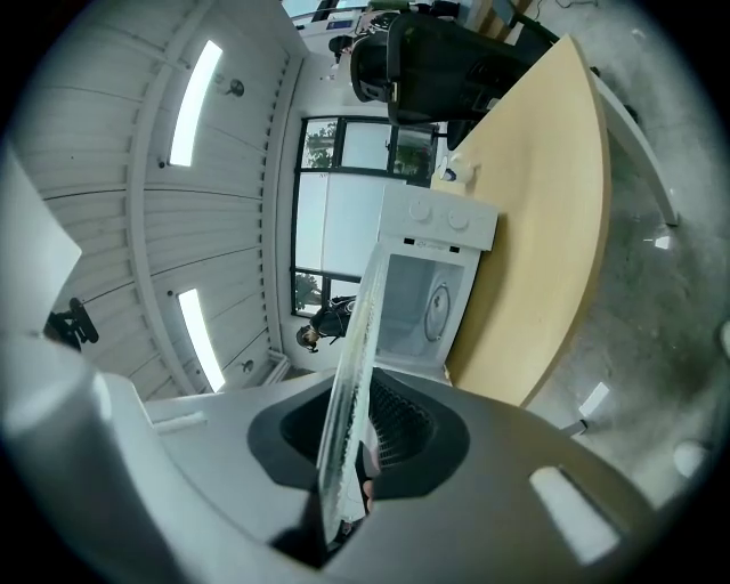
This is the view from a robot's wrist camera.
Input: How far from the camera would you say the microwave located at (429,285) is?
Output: Maybe 603 mm.
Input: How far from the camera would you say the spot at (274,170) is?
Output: Maybe 2135 mm.
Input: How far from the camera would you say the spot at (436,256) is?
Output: Maybe 344 mm.
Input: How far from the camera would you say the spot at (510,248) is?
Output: Maybe 252 mm.
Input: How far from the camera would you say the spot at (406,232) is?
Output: Maybe 311 mm.
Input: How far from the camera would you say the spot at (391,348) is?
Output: Maybe 506 mm.
